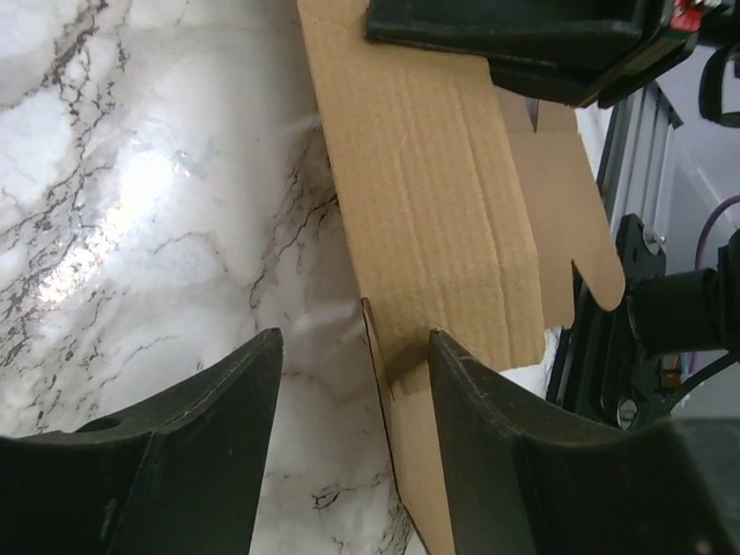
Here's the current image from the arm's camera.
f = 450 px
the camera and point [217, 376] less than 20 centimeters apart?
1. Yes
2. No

1. Yes

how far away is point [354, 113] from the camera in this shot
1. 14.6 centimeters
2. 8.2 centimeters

1. 14.6 centimeters

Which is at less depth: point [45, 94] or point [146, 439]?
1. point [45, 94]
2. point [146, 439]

2. point [146, 439]

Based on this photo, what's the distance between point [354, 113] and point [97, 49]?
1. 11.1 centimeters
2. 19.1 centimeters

1. 11.1 centimeters

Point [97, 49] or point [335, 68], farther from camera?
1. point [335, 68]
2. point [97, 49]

2. point [97, 49]

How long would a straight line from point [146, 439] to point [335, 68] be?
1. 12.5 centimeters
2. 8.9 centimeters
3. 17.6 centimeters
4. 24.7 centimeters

1. 12.5 centimeters

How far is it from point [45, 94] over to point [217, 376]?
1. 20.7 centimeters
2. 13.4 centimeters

2. 13.4 centimeters

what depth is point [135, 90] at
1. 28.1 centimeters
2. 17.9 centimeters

2. 17.9 centimeters

